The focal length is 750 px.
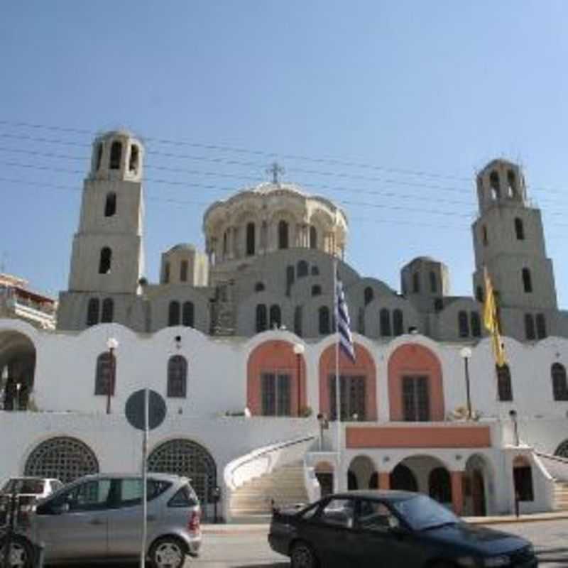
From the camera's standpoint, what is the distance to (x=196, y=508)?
1248cm

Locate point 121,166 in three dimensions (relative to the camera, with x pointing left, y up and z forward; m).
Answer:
(9.15, 6.63, 42.25)

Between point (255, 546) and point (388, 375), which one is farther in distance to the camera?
point (388, 375)

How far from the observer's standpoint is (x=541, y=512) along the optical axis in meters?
26.7

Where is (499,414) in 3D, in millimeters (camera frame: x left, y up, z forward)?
(-10208, -6172, 35469)

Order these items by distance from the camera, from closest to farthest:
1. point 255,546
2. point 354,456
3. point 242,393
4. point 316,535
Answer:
point 316,535
point 255,546
point 354,456
point 242,393

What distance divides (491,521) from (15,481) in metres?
14.7

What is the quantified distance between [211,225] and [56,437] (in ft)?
80.6

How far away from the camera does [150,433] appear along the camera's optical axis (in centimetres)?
2897

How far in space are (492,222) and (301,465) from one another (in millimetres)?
22270

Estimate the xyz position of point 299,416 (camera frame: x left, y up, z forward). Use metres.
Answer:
(-0.70, -5.78, 32.66)

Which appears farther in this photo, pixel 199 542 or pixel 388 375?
pixel 388 375

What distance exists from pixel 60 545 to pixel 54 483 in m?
9.85

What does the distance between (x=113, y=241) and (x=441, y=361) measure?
18201 mm

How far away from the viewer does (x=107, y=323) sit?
3516 cm

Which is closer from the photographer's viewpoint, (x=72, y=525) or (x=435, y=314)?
(x=72, y=525)

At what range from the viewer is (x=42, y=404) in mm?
32656

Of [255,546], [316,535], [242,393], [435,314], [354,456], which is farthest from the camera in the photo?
[435,314]

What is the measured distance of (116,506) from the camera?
1204cm

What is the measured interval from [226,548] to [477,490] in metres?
16.7

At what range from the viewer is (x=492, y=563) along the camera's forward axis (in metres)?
9.14

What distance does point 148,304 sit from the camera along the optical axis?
39.7 m

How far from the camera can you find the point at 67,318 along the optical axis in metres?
37.9
